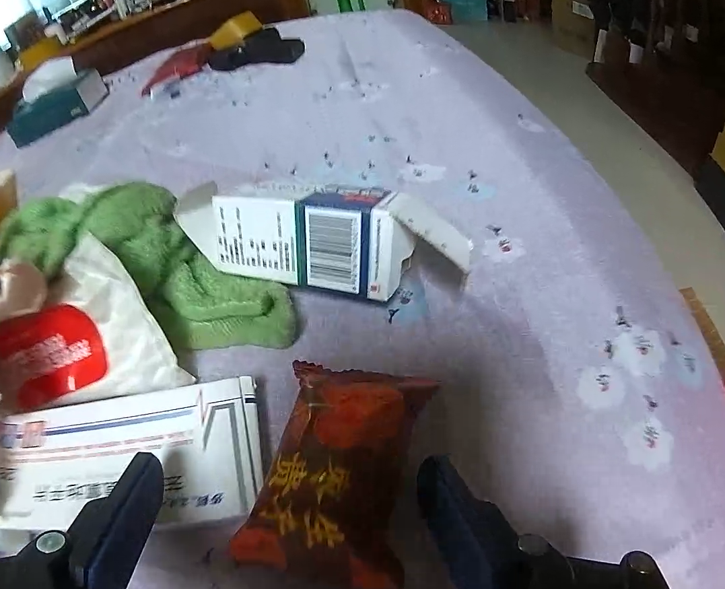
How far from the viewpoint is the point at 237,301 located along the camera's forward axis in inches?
6.61

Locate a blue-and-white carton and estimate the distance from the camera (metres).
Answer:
(318, 248), 0.155 metres

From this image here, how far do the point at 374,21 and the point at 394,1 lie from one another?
1.486 feet

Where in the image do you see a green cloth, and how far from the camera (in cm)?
(176, 261), 17.2 cm

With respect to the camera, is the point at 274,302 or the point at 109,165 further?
the point at 109,165

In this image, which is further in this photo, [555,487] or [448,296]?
[448,296]

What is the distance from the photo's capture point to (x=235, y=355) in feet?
0.53

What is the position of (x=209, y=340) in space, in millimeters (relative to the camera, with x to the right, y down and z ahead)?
(-64, 19, 165)

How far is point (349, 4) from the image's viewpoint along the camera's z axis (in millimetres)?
834

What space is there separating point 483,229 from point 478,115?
0.428 feet

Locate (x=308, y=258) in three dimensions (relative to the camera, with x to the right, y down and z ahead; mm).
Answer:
(-20, -14, 158)

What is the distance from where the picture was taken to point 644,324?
14.4 centimetres

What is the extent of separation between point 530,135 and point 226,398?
0.25m

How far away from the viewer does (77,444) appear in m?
0.11

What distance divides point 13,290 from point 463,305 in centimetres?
17.9

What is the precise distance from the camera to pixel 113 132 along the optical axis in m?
0.37

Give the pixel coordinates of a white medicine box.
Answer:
[135, 444]

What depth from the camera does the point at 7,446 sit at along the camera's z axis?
4.15 inches

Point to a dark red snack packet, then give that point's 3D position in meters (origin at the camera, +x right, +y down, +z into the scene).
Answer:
(344, 463), at (-0.004, 0.044, 0.102)

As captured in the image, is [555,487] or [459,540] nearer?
[459,540]

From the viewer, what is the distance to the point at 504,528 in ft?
0.24
